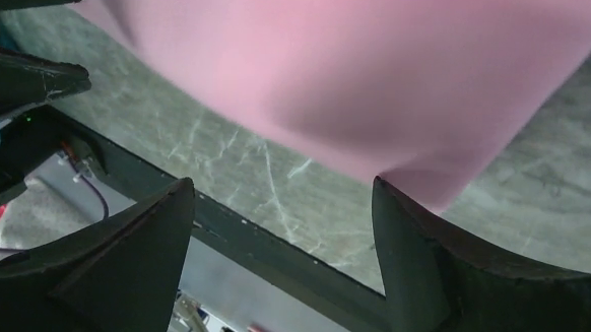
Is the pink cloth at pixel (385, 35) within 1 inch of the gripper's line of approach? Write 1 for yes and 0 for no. 0
